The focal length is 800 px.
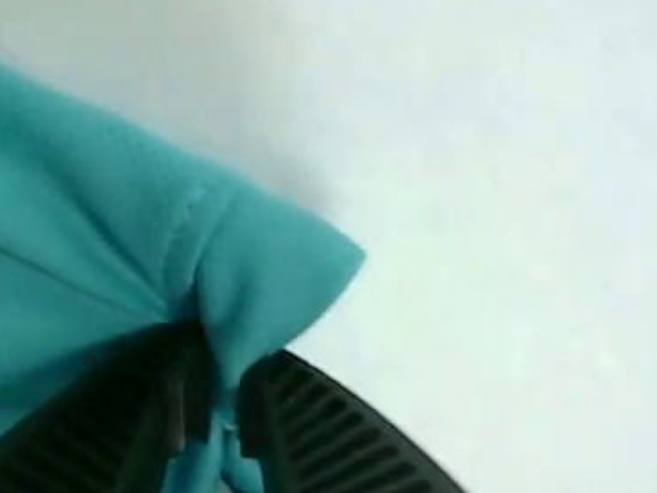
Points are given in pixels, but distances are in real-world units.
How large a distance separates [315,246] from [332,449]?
0.097 ft

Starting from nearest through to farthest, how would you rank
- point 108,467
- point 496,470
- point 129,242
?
point 108,467 < point 129,242 < point 496,470

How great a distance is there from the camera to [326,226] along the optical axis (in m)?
0.117

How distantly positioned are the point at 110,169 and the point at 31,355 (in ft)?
0.108

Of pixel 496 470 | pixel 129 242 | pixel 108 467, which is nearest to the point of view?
pixel 108 467

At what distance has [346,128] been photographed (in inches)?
4.55

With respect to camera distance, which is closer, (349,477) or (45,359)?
(349,477)

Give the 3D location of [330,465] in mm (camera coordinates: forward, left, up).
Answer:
(99, 0, -26)

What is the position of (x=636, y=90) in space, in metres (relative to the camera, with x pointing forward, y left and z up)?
(0.118, -0.043, 0.022)

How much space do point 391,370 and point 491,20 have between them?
0.179ft

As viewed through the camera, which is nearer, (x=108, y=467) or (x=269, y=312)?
(x=108, y=467)

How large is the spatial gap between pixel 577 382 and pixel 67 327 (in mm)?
81

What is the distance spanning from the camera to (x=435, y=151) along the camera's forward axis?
118 mm

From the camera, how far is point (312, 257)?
0.383 ft

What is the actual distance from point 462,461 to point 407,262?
37 millimetres

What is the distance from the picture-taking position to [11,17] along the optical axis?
10.6cm

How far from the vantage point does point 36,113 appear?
0.355ft

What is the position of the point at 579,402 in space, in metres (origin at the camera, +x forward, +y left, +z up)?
(0.134, -0.040, -0.025)

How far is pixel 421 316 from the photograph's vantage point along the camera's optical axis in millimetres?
127

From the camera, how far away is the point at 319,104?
0.374 feet

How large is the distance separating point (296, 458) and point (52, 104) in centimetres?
5.7

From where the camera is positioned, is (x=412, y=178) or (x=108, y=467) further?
(x=412, y=178)

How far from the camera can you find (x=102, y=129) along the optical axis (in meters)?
0.110
